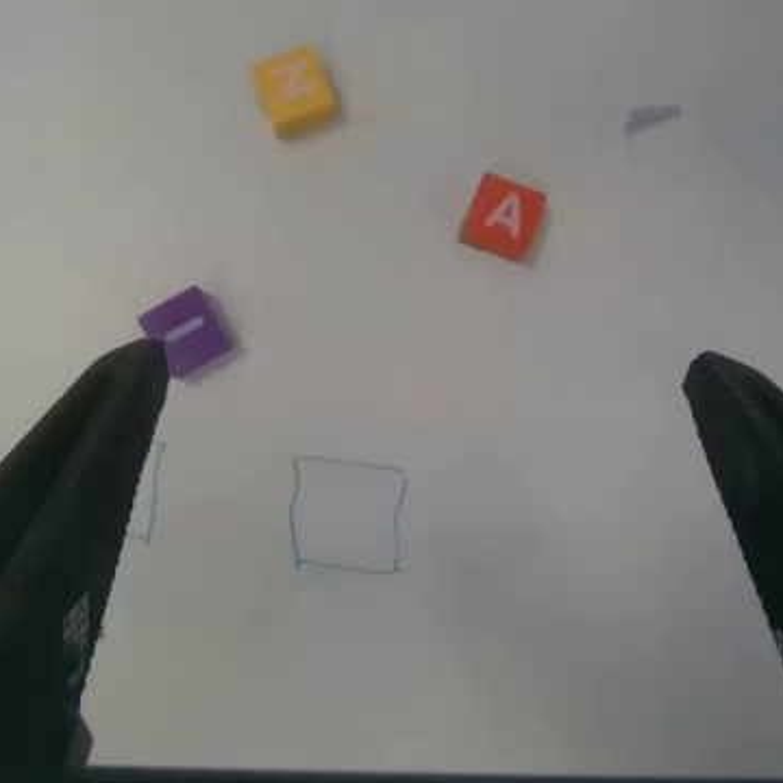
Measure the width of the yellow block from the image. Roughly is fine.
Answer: 3 centimeters.
